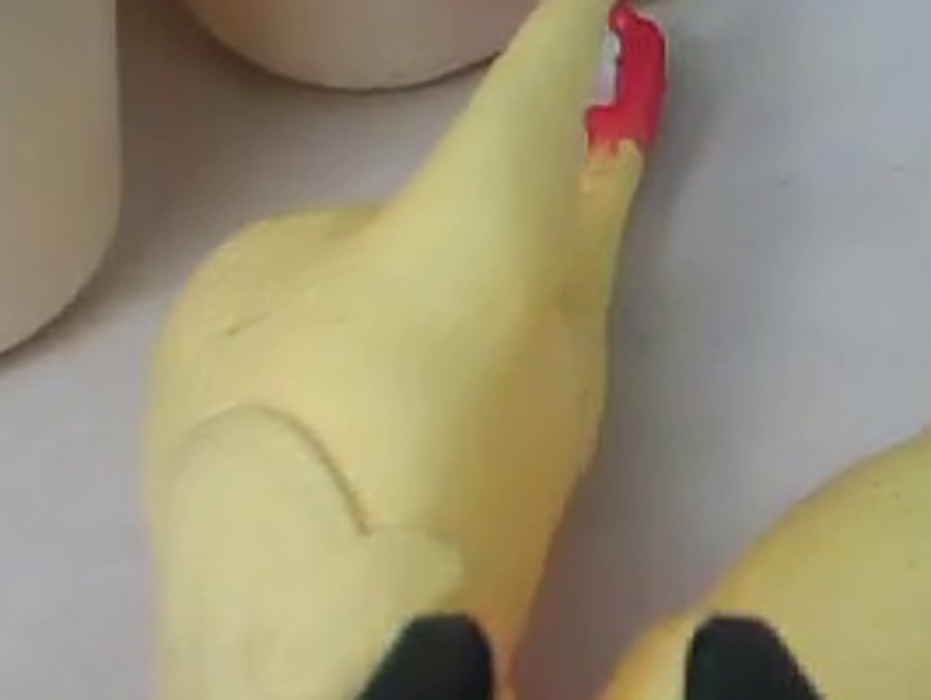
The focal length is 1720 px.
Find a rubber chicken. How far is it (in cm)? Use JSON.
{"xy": [376, 407], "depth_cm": 25.7}
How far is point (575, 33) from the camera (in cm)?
32.8
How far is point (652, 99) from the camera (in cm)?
38.3
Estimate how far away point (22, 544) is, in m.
0.329
